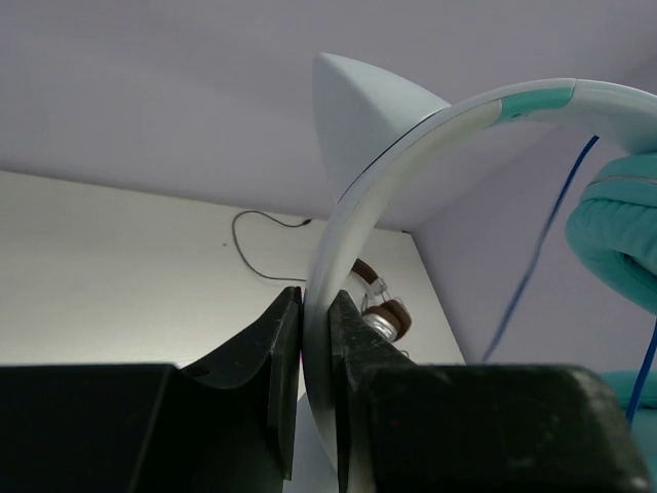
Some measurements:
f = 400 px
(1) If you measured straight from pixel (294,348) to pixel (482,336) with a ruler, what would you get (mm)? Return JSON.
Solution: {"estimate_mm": 893}
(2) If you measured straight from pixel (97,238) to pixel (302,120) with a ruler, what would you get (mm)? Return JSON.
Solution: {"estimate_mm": 329}
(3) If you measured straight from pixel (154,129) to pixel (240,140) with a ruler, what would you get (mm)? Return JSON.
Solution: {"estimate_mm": 119}
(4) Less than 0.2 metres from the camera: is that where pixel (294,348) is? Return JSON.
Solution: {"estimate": true}
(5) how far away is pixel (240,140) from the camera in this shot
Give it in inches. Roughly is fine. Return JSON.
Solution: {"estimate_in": 23}
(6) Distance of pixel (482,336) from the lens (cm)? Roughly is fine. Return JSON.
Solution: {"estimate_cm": 91}
